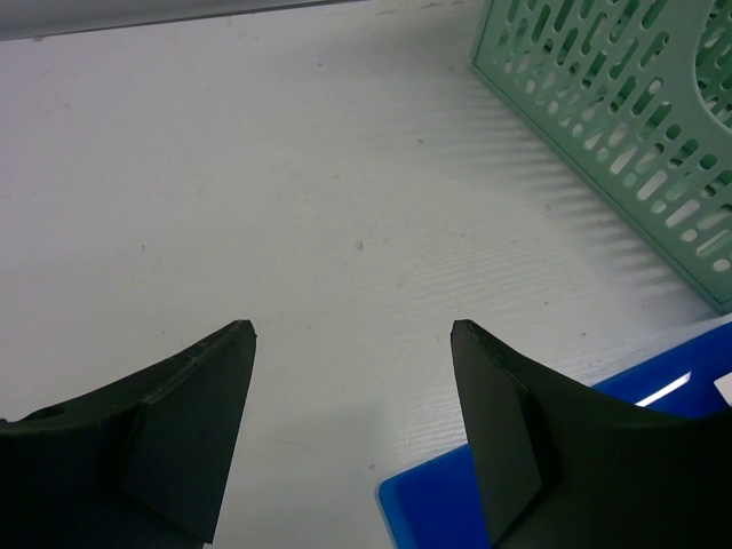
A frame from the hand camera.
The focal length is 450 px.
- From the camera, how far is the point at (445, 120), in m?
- ~0.331 metres
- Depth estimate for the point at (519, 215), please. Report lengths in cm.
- ~29.7 centimetres
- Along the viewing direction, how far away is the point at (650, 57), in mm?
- ~241 millimetres
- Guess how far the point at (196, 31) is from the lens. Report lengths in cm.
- ~36.4 centimetres
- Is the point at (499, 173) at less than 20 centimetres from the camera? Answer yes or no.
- no
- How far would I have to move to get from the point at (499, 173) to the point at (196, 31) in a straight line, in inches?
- ~10.7 inches
